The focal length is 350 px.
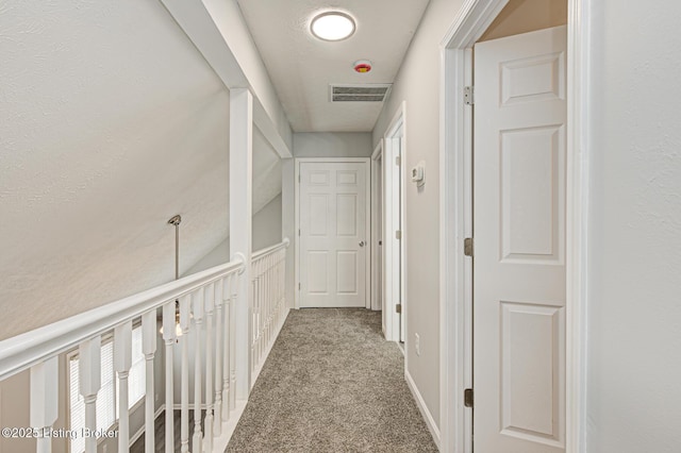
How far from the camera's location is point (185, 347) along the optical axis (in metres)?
1.39

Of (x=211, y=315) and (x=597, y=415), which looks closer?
(x=597, y=415)

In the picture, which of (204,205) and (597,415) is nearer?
(597,415)

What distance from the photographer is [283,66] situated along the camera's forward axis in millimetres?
2693

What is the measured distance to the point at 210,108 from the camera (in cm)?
223

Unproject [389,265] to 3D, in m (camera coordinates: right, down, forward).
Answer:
(0.49, 0.39, 3.51)

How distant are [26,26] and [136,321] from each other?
3201 millimetres

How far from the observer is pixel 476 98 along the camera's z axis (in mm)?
1591

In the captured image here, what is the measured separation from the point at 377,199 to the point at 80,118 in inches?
137

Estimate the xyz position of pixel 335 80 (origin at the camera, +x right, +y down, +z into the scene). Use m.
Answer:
(-0.04, -1.23, 2.95)

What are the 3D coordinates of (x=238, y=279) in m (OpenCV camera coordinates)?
(-0.63, 0.33, 2.17)

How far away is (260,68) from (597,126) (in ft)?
7.51

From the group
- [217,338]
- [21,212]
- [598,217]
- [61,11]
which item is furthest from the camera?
[217,338]

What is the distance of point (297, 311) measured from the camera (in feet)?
14.6

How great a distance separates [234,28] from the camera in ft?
6.06

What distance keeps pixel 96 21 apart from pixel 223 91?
1.13 meters

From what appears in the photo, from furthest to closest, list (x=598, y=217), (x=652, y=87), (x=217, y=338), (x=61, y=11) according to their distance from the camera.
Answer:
(x=217, y=338)
(x=61, y=11)
(x=598, y=217)
(x=652, y=87)

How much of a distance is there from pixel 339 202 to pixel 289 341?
196 centimetres

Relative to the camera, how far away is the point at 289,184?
457 centimetres

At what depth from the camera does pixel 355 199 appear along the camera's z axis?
4613 mm

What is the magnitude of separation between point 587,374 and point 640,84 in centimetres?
61

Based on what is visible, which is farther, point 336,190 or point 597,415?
point 336,190

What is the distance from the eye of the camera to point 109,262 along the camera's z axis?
2445mm
